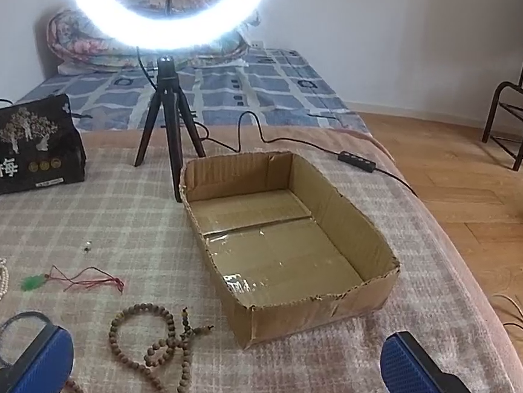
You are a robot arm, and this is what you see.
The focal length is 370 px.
Prompt: Is the breadth of the cardboard box at (x=296, y=260) smaller than 0.4 m?
Response: yes

Prompt: Can you tell how far the cardboard box at (x=296, y=260) is from the camera?
Response: 0.418 m

